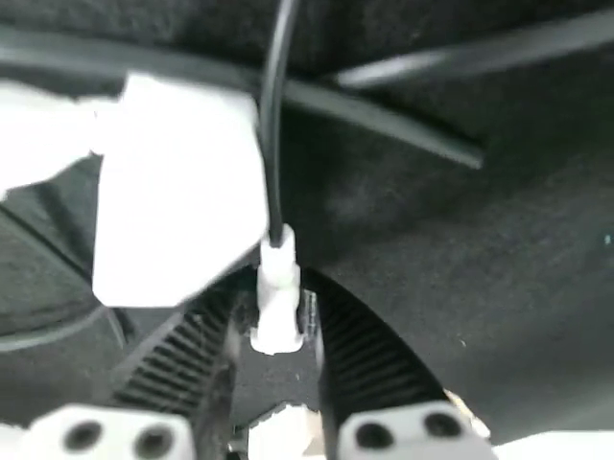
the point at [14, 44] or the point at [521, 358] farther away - The point at [521, 358].
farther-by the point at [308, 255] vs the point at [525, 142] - 28 mm.
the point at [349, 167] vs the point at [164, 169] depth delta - 33 mm.
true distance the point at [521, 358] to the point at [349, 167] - 128 mm.
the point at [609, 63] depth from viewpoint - 81 mm.
